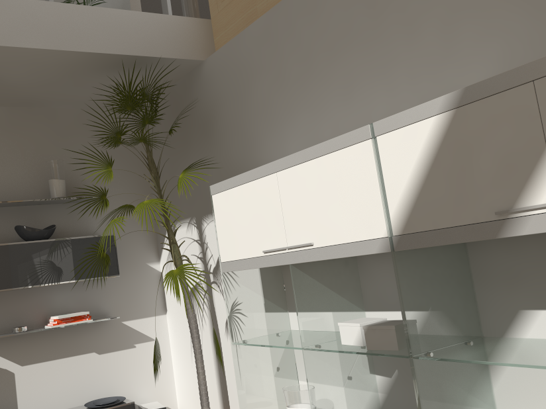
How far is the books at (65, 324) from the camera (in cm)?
418.8
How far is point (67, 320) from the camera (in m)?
4.19
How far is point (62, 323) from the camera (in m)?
4.19
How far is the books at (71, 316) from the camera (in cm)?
418.8
